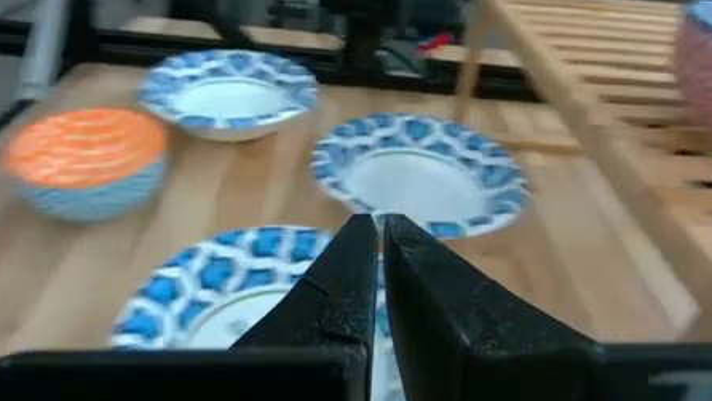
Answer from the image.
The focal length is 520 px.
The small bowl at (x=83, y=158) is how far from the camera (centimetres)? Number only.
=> 45.7
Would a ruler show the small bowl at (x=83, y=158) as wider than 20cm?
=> No
